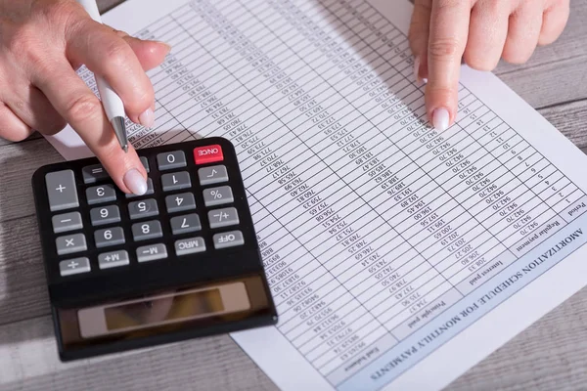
The estimated width of the calculator seen at x=150, y=251 is 100 mm.
To fit around the calculator button seen at x=62, y=190, the fingers should spread 14 mm.
The physical length of the calculator keypad seen at x=143, y=213 comes to roughly 90 mm.
The estimate for the length of the calculator display screen seen at x=163, y=309 is 54 mm.
